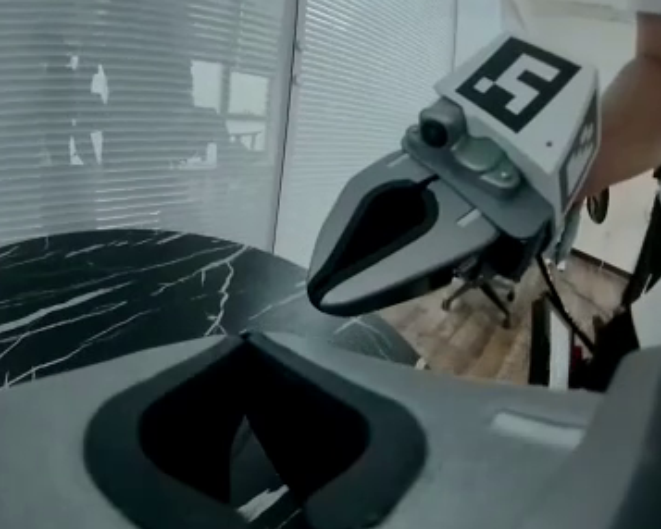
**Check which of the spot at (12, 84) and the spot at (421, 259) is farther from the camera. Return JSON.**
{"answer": "spot at (12, 84)"}

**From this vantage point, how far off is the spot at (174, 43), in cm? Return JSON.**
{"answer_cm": 41.8}

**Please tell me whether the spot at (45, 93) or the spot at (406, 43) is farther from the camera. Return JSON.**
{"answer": "spot at (406, 43)"}

